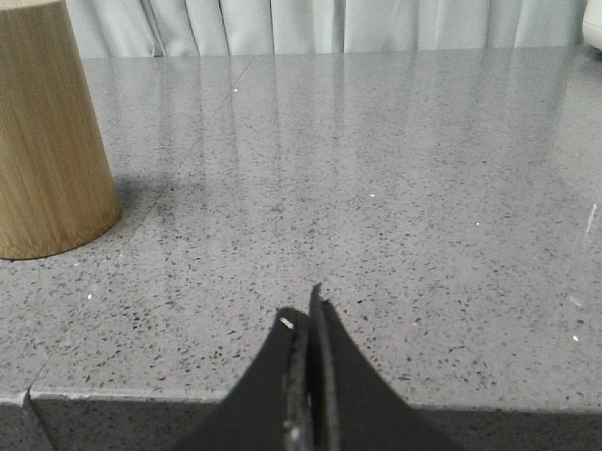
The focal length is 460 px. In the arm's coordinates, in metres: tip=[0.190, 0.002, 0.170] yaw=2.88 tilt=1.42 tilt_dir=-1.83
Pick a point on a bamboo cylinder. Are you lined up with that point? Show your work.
Bamboo cylinder: at (50, 132)
Where the gripper would land if lowered straight down: below the image
Offset right in the image ~ -0.129 m
Offset up in the image ~ 0.142 m
Image right, in the arm's axes = (cos(yaw), sin(yaw)) = (cos(2.88), sin(2.88)) = (-0.966, 0.259)
Image up, in the arm's axes = (-sin(yaw), cos(yaw)) = (-0.259, -0.966)
Move = offset right * image right + offset up * image up = -0.129 * (-0.966, 0.259) + 0.142 * (-0.259, -0.966) = (0.088, -0.171) m
Target = tip + move = (0.190, 0.002) + (0.088, -0.171) = (0.278, -0.169) m
Length of the move = sqrt(0.088**2 + (-0.171)**2) = 0.192 m
Lined up (within 0.02 m)? 0.192 >= 0.02, so no
